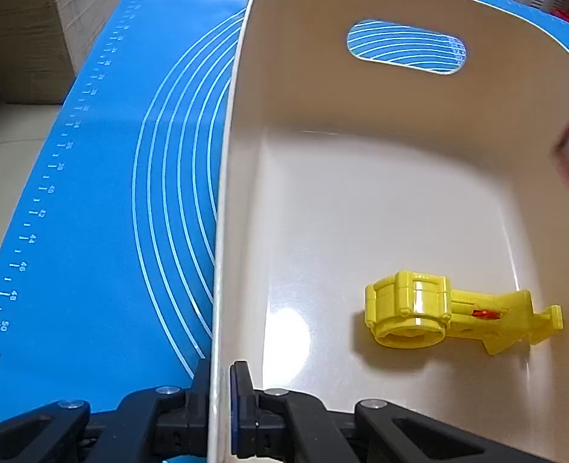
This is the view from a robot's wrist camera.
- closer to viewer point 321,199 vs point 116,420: point 116,420
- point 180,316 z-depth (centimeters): 23
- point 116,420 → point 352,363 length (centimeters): 16
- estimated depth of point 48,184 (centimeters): 26
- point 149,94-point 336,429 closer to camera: point 336,429
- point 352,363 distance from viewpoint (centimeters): 22
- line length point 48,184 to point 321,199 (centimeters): 18
